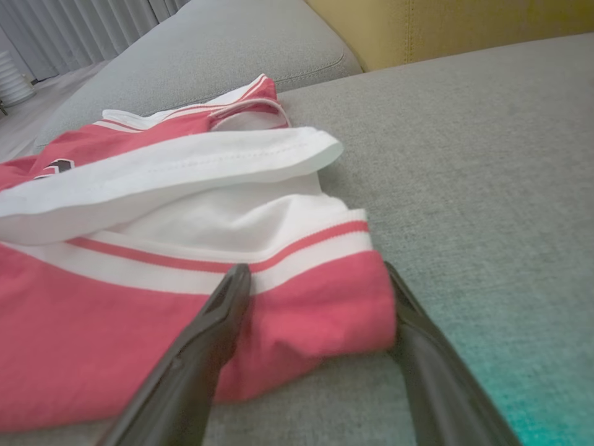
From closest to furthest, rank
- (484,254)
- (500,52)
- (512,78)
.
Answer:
(484,254)
(512,78)
(500,52)

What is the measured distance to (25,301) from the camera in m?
0.106

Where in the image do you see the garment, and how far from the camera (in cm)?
(65, 321), 9.9 cm

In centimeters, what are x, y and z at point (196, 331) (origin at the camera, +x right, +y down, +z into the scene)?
(-2.5, 2.7, 7.6)

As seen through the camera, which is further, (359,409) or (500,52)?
(500,52)

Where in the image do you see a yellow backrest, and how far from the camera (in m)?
(466, 24), 0.363 m

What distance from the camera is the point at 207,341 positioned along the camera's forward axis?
0.074 metres

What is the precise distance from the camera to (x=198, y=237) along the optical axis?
0.111 m

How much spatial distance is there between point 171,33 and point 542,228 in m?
0.881

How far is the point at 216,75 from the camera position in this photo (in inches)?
18.73

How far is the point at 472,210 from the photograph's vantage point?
11.3cm

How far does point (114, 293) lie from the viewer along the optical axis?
0.339ft

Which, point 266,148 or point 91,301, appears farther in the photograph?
point 266,148

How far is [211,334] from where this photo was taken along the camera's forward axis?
0.076 metres

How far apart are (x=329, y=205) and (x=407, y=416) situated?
65 millimetres

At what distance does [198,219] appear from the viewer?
11.2cm

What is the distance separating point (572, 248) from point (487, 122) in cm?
8.7

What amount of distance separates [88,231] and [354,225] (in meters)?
0.095

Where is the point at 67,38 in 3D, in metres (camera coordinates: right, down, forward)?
(-2.236, -1.797, 3.079)
